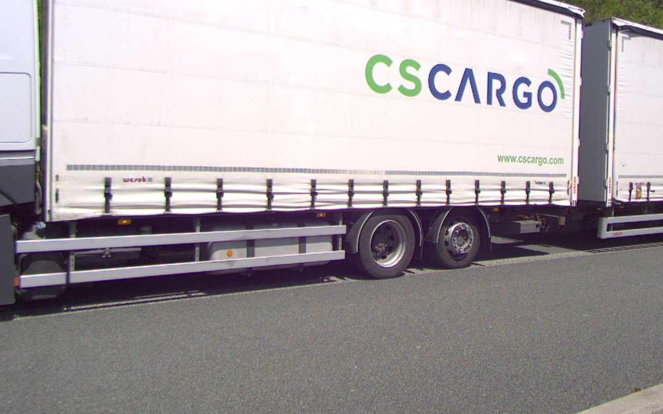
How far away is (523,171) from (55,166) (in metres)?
6.44

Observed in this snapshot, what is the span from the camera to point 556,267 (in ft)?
25.2

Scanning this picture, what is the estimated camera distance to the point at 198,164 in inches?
215

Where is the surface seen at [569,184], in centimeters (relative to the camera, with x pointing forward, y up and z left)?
(870, 38, -396)

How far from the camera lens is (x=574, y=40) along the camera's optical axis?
849 centimetres

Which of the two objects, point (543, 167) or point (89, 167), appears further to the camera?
point (543, 167)

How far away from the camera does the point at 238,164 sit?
18.7ft

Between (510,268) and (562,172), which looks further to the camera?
(562,172)

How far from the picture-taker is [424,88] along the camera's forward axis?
271 inches

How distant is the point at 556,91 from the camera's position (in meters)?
8.31

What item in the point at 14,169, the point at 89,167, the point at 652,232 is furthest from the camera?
the point at 652,232

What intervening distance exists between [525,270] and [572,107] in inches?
116

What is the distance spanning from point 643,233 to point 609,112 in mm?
3752

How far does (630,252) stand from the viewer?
912 cm

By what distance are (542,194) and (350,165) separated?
3.69 metres

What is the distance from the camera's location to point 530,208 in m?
8.90

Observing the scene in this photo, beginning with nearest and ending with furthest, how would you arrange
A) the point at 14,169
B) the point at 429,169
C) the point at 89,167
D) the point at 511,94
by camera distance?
the point at 14,169 < the point at 89,167 < the point at 429,169 < the point at 511,94

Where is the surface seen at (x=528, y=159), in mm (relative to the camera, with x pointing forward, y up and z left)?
(8107, 722, -3054)

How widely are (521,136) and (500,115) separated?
565 millimetres

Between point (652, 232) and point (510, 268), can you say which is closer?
point (510, 268)

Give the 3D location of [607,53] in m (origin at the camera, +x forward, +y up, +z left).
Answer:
(8.95, 2.57, -4.80)

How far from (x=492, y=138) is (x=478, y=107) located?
0.52 metres

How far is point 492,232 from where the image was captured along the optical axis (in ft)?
26.5
